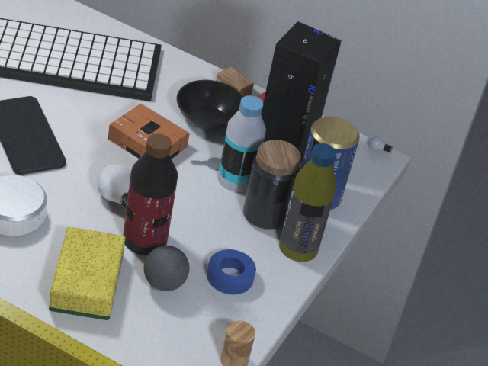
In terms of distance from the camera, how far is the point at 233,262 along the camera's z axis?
1.541 m

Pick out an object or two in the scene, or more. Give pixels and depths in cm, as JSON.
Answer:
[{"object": "bottle", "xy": [150, 197], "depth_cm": 147.2}, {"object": "sponge", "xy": [87, 274], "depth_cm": 145.2}]

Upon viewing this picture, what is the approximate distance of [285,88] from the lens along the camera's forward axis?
1.630m

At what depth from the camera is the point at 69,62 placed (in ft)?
5.845

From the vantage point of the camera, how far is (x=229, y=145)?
1612mm

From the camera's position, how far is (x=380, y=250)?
240.3 centimetres

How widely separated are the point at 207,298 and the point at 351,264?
3.272 feet

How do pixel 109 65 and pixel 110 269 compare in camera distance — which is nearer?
pixel 110 269

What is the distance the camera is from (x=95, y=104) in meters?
1.747

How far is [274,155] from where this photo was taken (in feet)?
5.079

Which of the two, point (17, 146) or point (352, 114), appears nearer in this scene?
point (17, 146)

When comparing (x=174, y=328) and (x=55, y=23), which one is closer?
(x=174, y=328)

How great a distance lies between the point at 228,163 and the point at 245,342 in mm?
320

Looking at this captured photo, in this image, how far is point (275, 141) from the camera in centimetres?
157.0

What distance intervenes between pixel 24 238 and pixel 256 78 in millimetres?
887

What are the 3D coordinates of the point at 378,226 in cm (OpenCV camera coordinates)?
(26.6, 8.7, 237.1)

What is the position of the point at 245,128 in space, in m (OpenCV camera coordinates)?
(0.002, -0.072, 1.588)

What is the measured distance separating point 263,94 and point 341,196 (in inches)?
9.21
